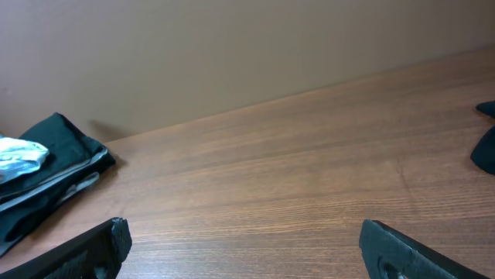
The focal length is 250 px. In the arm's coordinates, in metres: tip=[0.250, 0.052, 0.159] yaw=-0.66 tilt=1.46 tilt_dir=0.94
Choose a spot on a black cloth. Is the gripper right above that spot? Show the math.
Black cloth: at (483, 152)
Where the gripper would land: below the picture
Error right in the picture ≈ 0.233 m
Error up in the picture ≈ 0.176 m
Picture right, in the arm's axes = (cos(yaw), sin(yaw)) = (cos(-0.66), sin(-0.66)) = (0.790, -0.613)
Picture up, in the arm's axes = (-sin(yaw), cos(yaw)) = (0.613, 0.790)
Move = error right × picture right + error up × picture up = 0.233 × (0.790, -0.613) + 0.176 × (0.613, 0.790) = (0.292, -0.004) m
Goal = tip + move = (0.250, 0.052) + (0.292, -0.004) = (0.542, 0.048) m
Distance to move = √(0.292² + (-0.004)²) = 0.292 m
Lined up (within 0.02 m)? 0.292 ≥ 0.02, so no
